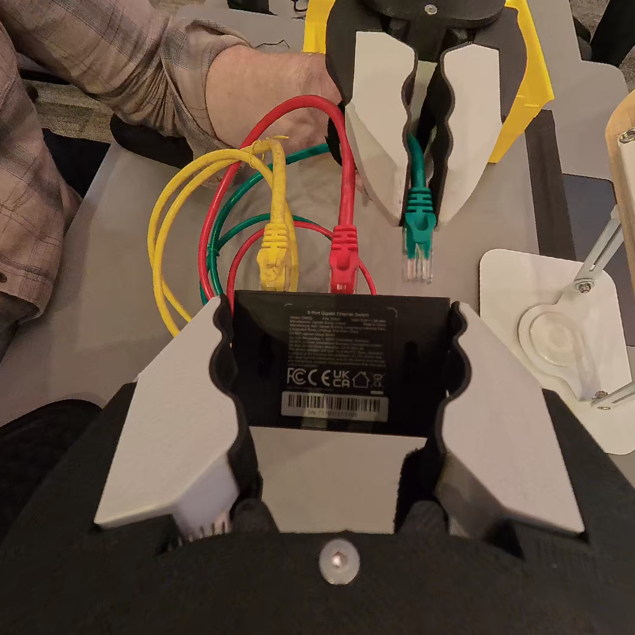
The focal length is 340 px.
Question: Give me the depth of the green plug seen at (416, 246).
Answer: 13.0 centimetres.

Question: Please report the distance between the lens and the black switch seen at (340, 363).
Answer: The camera is 12.4 centimetres from the black switch seen at (340, 363).

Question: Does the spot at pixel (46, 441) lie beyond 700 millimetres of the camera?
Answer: no

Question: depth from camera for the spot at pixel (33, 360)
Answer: Close to 35.7 centimetres.

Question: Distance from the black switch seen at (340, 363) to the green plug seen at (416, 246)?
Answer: The distance is about 5.4 centimetres.

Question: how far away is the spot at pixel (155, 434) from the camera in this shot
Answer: 7.5 centimetres from the camera.

